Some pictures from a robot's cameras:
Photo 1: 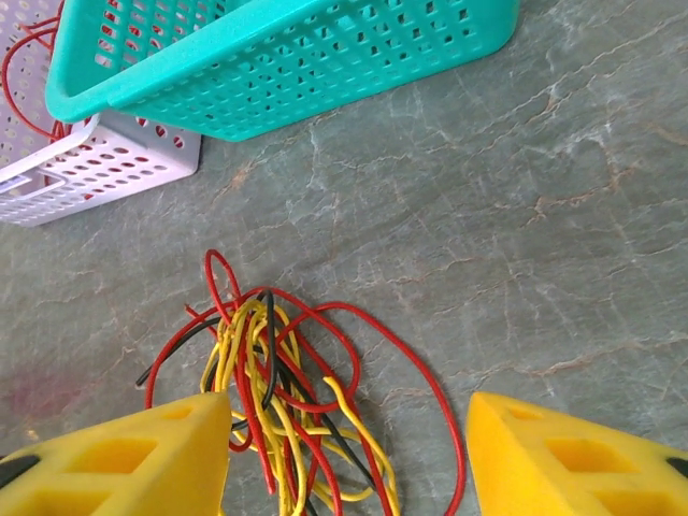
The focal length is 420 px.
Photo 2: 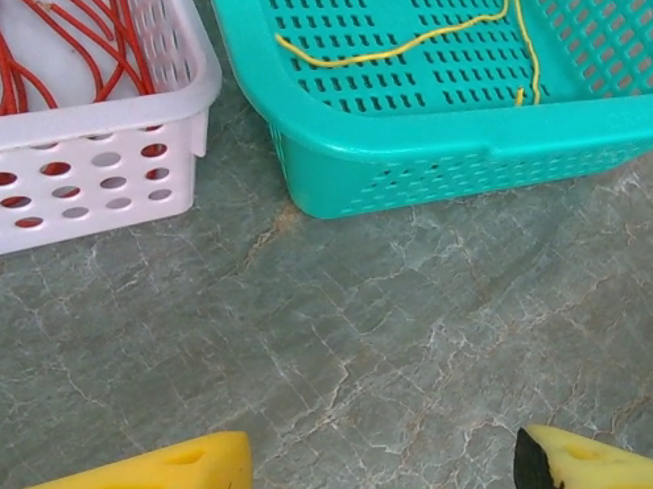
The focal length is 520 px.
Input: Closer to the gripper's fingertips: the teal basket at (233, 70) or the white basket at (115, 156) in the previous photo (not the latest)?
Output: teal basket
